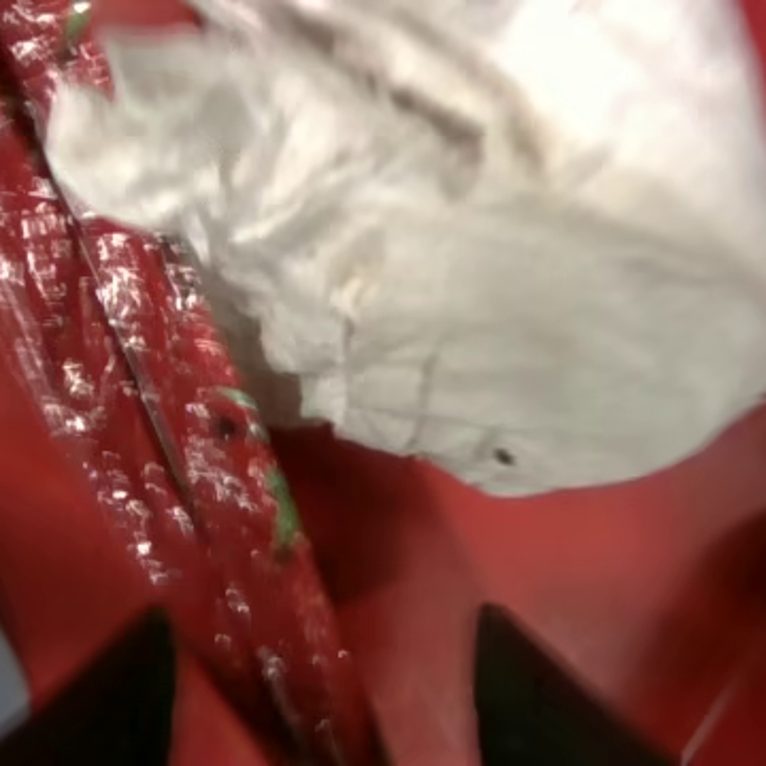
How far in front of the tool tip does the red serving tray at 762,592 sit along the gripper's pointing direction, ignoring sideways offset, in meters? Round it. About 0.02 m
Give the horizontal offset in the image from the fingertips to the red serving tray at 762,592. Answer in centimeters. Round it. Right: 7 cm
